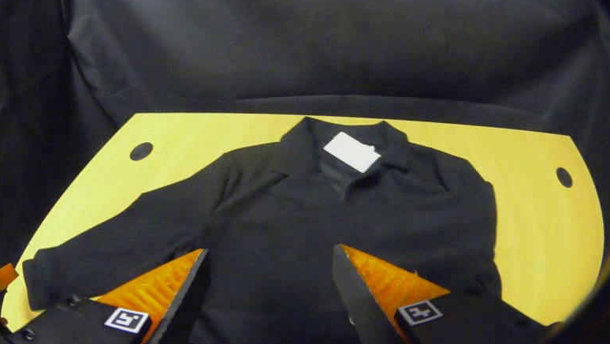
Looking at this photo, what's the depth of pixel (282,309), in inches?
8.7

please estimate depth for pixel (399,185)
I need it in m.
0.331

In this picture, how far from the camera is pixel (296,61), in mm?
527

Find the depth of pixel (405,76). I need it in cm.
51.8

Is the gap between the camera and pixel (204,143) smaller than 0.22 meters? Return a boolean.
false

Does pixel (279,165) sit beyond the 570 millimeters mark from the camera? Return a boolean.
false

